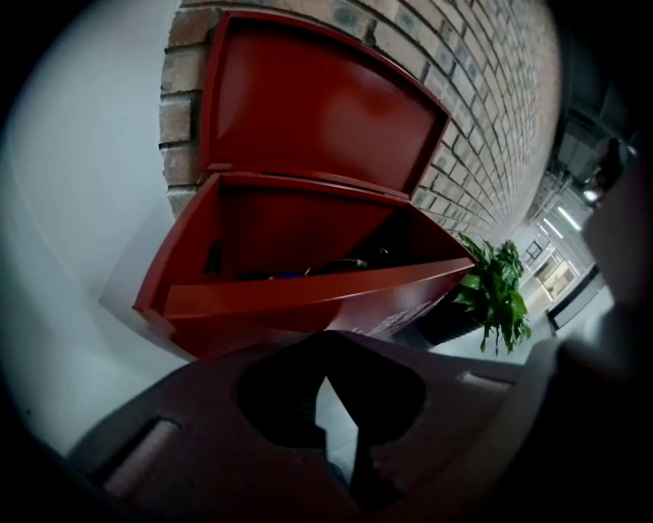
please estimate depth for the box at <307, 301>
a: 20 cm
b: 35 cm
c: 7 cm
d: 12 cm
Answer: c
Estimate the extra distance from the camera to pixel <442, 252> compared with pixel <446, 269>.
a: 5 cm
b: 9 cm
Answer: b
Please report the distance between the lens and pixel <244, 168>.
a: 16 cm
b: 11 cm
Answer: a
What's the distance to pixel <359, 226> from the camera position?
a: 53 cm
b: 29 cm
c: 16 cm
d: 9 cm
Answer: b
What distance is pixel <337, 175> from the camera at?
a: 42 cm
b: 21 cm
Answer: b
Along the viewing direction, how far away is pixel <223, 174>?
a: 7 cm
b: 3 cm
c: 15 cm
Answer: c
